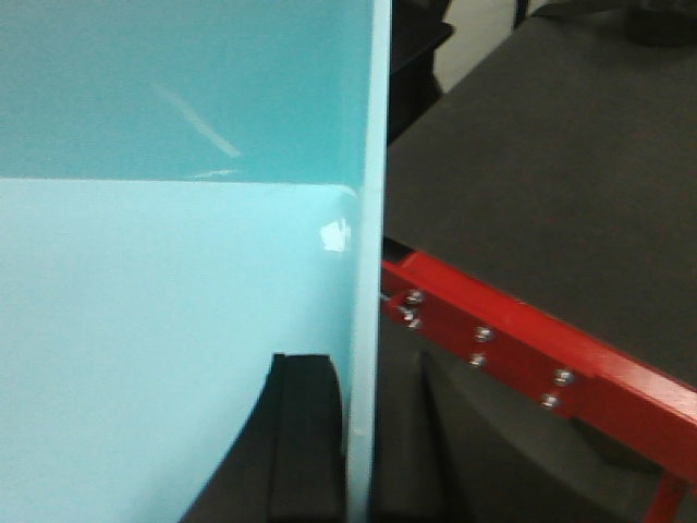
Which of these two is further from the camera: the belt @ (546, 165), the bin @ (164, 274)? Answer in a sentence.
Comparing the bin @ (164, 274) and the belt @ (546, 165), the more distant object is the belt.
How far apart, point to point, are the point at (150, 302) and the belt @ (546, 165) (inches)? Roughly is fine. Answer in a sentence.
The segment joining the point at (150, 302) and the belt @ (546, 165) has a length of 24 inches.
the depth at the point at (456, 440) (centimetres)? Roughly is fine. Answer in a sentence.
The range from the camera to the point at (456, 440) is 8 centimetres.
